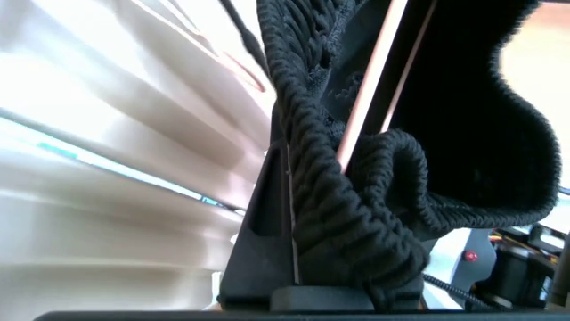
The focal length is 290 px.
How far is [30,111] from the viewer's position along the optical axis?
0.50 metres

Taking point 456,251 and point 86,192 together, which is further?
point 456,251

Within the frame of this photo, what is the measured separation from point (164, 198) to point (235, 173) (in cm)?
41.4

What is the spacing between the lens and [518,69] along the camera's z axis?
3.950 feet

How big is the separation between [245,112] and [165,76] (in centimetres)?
41.3

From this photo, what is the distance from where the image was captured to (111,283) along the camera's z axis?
786mm

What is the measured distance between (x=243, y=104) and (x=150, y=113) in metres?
0.40

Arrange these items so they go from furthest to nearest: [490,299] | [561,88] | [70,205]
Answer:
[561,88], [490,299], [70,205]

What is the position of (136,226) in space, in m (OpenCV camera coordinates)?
(-0.415, 0.184, 0.819)

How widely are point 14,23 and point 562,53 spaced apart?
1734mm

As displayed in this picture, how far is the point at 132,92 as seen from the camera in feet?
2.19

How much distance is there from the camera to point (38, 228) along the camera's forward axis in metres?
0.58

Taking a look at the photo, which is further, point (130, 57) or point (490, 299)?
point (490, 299)

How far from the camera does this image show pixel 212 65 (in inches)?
33.89

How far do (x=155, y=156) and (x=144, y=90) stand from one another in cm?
18.3

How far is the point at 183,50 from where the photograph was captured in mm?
765

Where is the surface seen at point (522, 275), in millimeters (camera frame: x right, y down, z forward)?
(689, 325, 820)

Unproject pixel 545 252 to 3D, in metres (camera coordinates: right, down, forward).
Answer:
(0.788, 0.270, 0.856)

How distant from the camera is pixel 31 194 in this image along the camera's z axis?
0.56m

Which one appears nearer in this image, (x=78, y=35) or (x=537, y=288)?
(x=78, y=35)

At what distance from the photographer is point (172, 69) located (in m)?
0.79

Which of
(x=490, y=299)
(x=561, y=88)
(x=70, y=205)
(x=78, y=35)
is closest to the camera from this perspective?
(x=78, y=35)

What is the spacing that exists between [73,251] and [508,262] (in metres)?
1.17
